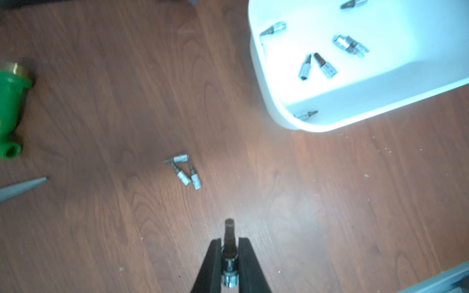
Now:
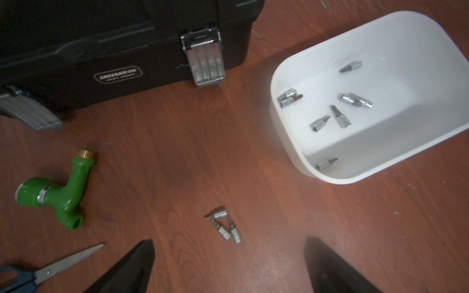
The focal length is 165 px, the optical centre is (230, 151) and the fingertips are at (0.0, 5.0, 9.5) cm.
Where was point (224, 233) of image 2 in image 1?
[182, 178]
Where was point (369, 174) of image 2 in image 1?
[348, 123]
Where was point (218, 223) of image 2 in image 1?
[177, 167]
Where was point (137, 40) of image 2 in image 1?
out of view
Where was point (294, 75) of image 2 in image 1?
[285, 3]
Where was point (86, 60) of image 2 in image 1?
out of view
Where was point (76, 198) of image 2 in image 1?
[8, 123]
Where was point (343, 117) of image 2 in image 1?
[329, 66]
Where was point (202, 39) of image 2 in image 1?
out of view
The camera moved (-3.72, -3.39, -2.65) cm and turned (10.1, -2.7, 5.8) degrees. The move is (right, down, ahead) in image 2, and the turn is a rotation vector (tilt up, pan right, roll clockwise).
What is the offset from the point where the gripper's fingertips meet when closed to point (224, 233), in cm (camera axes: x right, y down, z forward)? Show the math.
Match in image 1: (182, 178)
Lens distortion: small
Corrected for the turn = (182, 178) rotated by (-10.1, 2.7, -5.8) degrees = (193, 213)
Shift in x = 193 - 224 = -31 px
Pixels from centre = 193 - 230 = -37 px
Depth = (focal length * move right - pixels from centre * move ahead) / shift = (165 * (-3.72) - (-37) * (-2.65)) / (-31) = (-613.8 - 98.05) / (-31) = -711.85 / (-31) = 23.0 cm
Right of the camera ≈ -1.0 cm
Down from the camera ≈ 10.7 cm
Offset = (right, down, depth) - fingertips = (-1.0, 10.7, 23.0) - (0.0, 5.0, 9.5) = (-1.0, 5.7, 13.5) cm
Would the fingertips close on that exact spot? no
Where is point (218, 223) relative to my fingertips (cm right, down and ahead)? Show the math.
Match in image 1: (177, 167)
Lens distortion: small
Corrected for the turn = (177, 167) rotated by (-10.1, 2.7, -5.8) degrees = (187, 202)
Shift in x = 187 - 218 = -31 px
Pixels from centre = 187 - 230 = -43 px
Depth = (focal length * move right - pixels from centre * move ahead) / shift = (165 * (-3.72) - (-43) * (-2.65)) / (-31) = (-613.8 - 113.95) / (-31) = -727.75 / (-31) = 23.5 cm
Right of the camera ≈ -1.8 cm
Down from the camera ≈ 9.6 cm
Offset = (right, down, depth) - fingertips = (-1.8, 9.6, 23.5) - (0.0, 5.0, 9.5) = (-1.8, 4.6, 14.0) cm
Would the fingertips close on that exact spot? no
